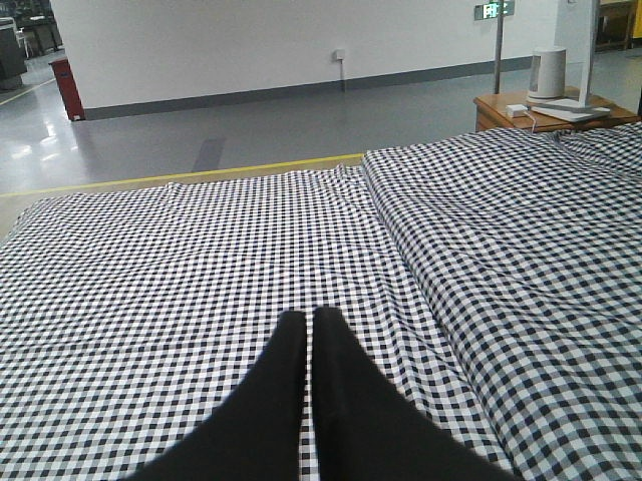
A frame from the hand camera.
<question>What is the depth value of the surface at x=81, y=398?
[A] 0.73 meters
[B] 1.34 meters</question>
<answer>A</answer>
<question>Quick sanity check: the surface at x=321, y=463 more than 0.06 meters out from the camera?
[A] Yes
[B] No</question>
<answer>A</answer>
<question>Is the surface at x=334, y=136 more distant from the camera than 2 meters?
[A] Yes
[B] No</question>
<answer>A</answer>
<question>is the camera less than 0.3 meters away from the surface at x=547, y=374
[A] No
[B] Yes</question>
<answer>A</answer>
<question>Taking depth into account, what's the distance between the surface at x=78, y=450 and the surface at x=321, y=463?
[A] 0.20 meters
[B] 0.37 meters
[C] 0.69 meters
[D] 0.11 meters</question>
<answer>C</answer>
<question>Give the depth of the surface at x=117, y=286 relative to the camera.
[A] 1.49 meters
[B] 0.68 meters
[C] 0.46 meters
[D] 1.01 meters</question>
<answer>D</answer>
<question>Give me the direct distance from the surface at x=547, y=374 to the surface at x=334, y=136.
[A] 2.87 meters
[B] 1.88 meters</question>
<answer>A</answer>
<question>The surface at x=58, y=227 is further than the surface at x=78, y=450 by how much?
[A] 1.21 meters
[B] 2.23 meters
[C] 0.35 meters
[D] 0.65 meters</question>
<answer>D</answer>
